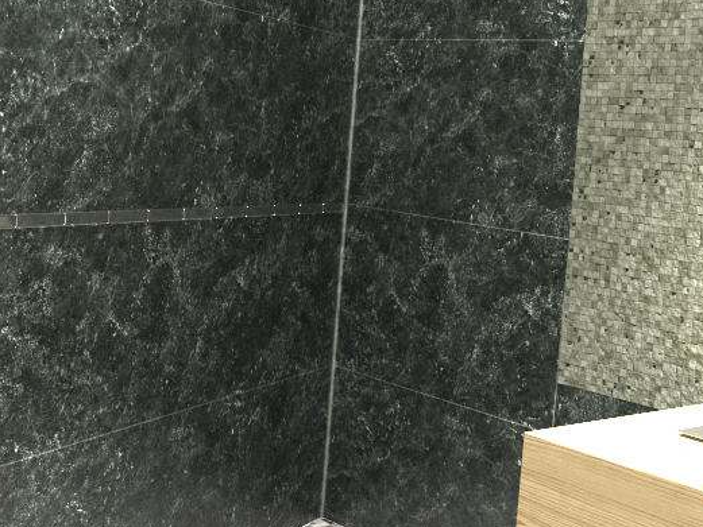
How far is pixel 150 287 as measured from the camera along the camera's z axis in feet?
10.4

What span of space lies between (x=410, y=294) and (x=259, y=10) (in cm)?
98

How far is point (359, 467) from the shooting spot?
13.1 feet

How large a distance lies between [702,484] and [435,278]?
165cm

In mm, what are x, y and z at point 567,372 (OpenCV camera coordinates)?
(588, 303, 3216)

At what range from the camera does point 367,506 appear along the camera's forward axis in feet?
13.0

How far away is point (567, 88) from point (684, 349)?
815mm

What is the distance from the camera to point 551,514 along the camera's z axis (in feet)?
7.82

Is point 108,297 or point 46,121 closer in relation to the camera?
point 46,121

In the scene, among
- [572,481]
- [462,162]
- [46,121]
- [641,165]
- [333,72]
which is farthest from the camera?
[333,72]

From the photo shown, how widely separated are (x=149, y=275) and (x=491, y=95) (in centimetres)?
109

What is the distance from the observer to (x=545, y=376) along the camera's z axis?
329 cm

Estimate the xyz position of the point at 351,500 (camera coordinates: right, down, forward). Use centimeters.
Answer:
(1, 79, 403)

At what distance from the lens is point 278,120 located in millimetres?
3610

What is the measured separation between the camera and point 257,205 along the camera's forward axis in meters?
3.56

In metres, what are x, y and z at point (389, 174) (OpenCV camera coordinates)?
(0.12, -0.29, 3.85)

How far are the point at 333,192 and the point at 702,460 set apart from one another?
195 centimetres

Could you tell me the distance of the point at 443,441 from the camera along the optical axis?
3.64m

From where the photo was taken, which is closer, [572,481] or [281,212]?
[572,481]

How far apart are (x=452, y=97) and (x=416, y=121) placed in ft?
0.61

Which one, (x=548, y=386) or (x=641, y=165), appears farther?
(x=548, y=386)

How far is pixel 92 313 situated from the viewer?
299 centimetres

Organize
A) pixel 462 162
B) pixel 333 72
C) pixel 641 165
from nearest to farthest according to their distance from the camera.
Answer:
pixel 641 165 → pixel 462 162 → pixel 333 72
